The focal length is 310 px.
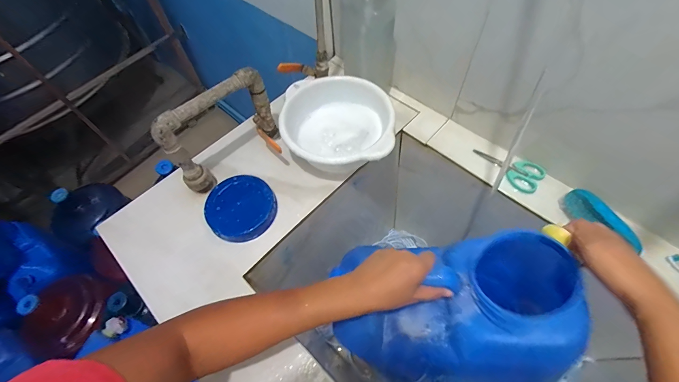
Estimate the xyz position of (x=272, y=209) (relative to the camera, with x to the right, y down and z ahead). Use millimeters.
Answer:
(-118, 33, 544)

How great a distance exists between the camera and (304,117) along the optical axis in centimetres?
62.7

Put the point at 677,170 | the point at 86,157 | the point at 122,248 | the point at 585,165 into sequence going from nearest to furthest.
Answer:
the point at 677,170, the point at 585,165, the point at 122,248, the point at 86,157

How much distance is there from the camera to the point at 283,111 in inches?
22.78

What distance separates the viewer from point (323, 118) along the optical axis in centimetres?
62.8

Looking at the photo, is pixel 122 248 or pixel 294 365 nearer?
pixel 294 365

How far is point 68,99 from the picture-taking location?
4.511ft

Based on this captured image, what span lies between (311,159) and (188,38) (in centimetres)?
144.8

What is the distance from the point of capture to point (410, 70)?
65.8 cm

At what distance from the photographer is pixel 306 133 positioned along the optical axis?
61.6 centimetres

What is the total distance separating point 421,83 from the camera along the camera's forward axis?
65.2 cm

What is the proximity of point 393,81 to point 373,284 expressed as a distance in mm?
479

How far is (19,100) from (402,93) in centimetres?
167.7

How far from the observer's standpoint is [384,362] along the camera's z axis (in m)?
0.449

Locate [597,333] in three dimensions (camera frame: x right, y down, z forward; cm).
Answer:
(55.5, 30.7, 66.9)

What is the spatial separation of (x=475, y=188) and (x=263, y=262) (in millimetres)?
620

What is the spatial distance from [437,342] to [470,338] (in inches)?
1.83

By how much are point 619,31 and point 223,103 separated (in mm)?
919

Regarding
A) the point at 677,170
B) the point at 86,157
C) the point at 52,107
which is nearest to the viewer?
the point at 677,170

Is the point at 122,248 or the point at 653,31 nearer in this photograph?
the point at 653,31

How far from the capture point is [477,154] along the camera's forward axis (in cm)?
59.9

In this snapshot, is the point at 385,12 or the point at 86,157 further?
the point at 86,157

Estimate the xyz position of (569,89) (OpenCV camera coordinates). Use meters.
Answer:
(0.325, -0.144, 0.438)
